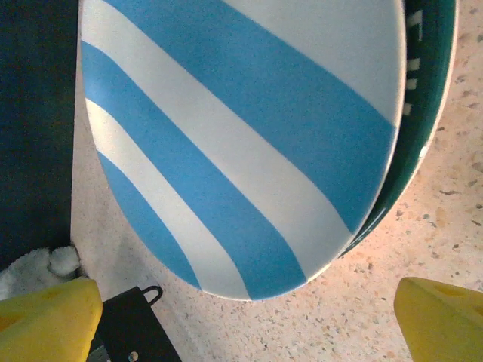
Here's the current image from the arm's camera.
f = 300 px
Which way should a virtual pan shift the view, left or right, so that the green bowl seen at (x=432, y=20) drifts toward the centre?
Options: right | left
Answer:
right
If you were moving the green bowl seen at (x=432, y=20) instead, would you move it left or right, as the camera sees it, to put it dead centre?
Options: right | left
Answer:
left
